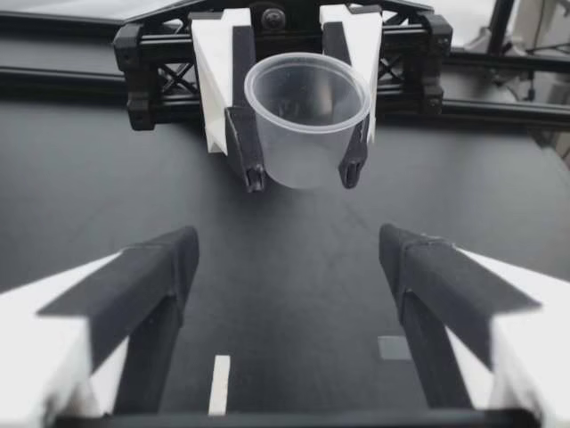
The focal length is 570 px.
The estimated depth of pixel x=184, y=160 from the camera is 444 mm.
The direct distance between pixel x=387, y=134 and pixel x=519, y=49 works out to 260 mm.
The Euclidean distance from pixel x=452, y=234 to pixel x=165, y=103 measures 225 mm.
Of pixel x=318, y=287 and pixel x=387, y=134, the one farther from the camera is pixel x=387, y=134.
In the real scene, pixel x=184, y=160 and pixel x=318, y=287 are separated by 168 mm, point to point.
